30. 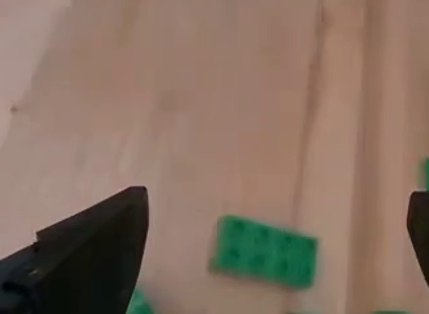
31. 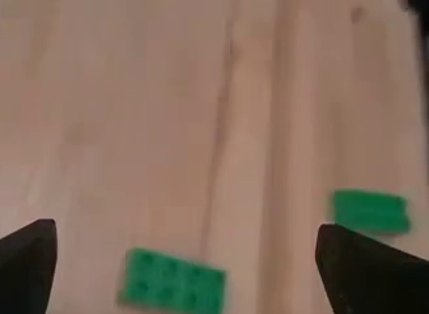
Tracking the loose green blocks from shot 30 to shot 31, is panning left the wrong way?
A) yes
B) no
B
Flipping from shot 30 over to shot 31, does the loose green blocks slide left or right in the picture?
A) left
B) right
A
